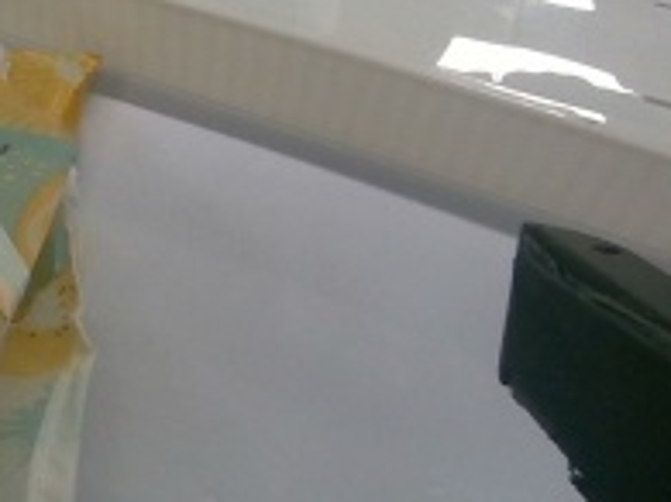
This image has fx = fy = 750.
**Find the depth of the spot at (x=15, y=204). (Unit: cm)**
The z-distance from the camera to the spot at (x=15, y=204) is 12.7 cm.

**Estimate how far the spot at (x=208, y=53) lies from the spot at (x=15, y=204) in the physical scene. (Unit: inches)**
Going straight from the spot at (x=15, y=204) to the spot at (x=208, y=53) covers 4.7 in.

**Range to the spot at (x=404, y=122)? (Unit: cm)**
The spot at (x=404, y=122) has a depth from the camera of 22.9 cm.

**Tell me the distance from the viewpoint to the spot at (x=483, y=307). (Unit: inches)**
In camera coordinates, the spot at (x=483, y=307) has a depth of 8.8 in.

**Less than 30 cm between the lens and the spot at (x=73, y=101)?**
yes

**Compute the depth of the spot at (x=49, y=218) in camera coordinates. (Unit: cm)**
The z-distance from the camera to the spot at (x=49, y=218) is 13.0 cm.

